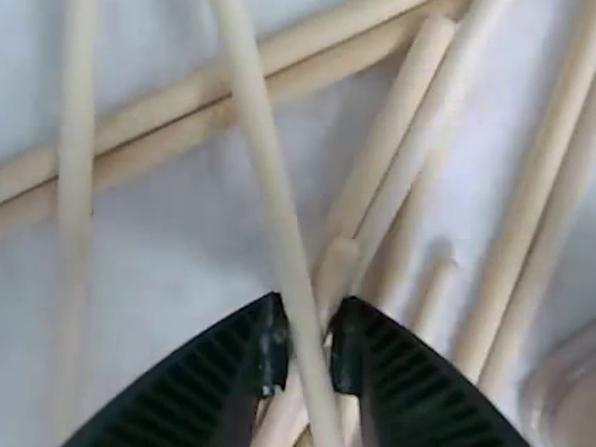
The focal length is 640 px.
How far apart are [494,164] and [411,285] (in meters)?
0.030

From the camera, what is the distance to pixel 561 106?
12.7 cm

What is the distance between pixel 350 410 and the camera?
5.40 inches

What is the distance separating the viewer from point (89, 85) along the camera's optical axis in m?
0.126

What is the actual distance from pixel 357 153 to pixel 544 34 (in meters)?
0.042

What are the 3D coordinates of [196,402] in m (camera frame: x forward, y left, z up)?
(0.102, 0.016, -0.028)

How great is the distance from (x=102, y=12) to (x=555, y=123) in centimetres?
9.0

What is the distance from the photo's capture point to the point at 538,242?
0.437ft

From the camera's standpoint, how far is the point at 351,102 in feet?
0.418

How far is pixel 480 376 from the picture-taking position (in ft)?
0.464

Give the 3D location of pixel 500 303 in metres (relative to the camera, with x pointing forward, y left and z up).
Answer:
(0.135, -0.043, -0.017)

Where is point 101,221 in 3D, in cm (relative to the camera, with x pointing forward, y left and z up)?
(13.4, 4.1, 0.0)

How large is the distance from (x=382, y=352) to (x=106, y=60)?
76 millimetres

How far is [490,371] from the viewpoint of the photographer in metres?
0.140

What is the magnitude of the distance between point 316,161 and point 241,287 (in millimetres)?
31

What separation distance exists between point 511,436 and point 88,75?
3.86 inches

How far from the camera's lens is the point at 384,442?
92mm

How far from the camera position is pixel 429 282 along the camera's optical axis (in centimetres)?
13.5
